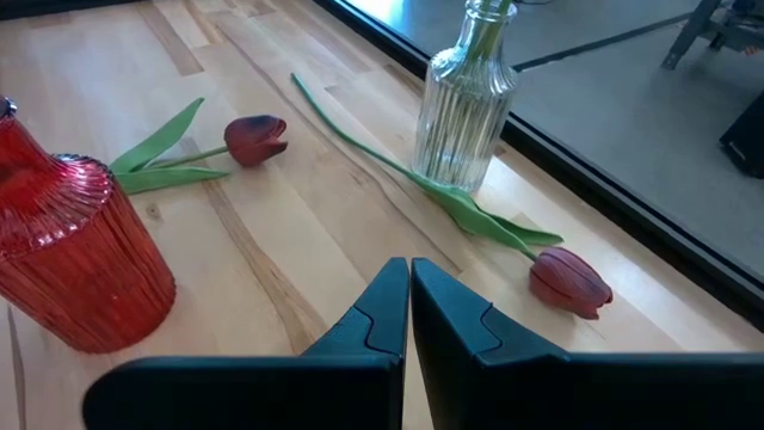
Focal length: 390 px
Prompt: How far back from the lens is the stem at (195, 157)?
Response: 11.7 inches

Prompt: I'd like to know the width of the red tulip at (568, 286).
Response: 1.2 inches

Prompt: Seen from the camera, which is farther off, the red vase or the long leaf at (134, 160)?
Response: the long leaf

